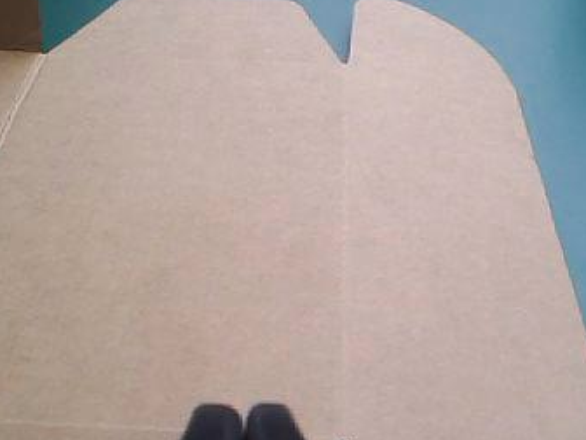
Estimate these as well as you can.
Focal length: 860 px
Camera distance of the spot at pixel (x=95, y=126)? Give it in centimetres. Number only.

46.0

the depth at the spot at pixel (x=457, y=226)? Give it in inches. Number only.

16.4

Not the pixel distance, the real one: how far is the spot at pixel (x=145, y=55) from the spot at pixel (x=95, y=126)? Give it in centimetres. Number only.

8.0

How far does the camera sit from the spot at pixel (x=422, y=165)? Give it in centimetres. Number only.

45.5

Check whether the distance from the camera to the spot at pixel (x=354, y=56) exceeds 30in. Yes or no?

No

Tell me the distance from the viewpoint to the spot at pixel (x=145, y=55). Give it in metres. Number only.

0.521

